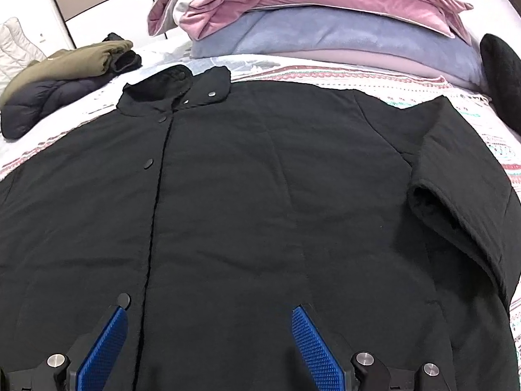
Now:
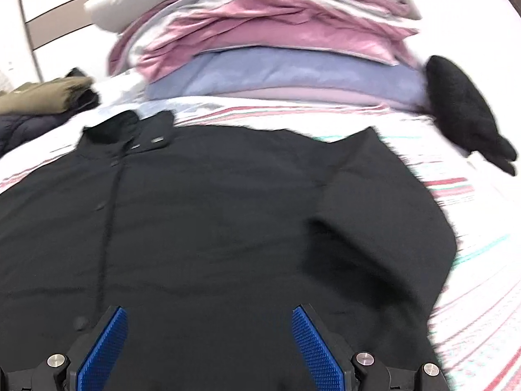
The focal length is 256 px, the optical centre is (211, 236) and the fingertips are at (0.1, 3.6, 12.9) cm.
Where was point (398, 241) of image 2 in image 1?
[488, 224]
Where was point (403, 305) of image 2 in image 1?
[492, 297]
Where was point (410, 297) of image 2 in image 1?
[501, 288]
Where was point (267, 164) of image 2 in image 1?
[341, 123]
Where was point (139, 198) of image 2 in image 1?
[193, 156]
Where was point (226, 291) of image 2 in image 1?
[308, 267]
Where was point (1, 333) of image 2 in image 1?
[29, 309]
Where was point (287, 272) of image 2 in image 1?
[374, 249]
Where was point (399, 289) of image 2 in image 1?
[491, 278]
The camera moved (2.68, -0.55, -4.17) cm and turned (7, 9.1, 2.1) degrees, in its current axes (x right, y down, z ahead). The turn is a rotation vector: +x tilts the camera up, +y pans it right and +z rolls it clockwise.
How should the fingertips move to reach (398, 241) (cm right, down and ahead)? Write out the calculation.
In image 1: (488, 224)
Lens distortion: too large to triangulate
Depth by eye ≈ 18.4 cm
Right of the camera ≈ 16.7 cm
Down from the camera ≈ 0.5 cm
Offset = (right, down, depth) - fingertips = (16.7, 0.5, 18.4) - (0.1, 3.6, 12.9) = (16.6, -3.1, 5.5) cm
Between the fingers? no
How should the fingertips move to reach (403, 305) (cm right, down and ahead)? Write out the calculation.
In image 1: (492, 297)
Lens distortion: too large to triangulate
Depth by eye ≈ 15.7 cm
Right of the camera ≈ 15.5 cm
Down from the camera ≈ 5.5 cm
Offset = (right, down, depth) - fingertips = (15.5, 5.5, 15.7) - (0.1, 3.6, 12.9) = (15.4, 1.9, 2.8) cm
Between the fingers? no
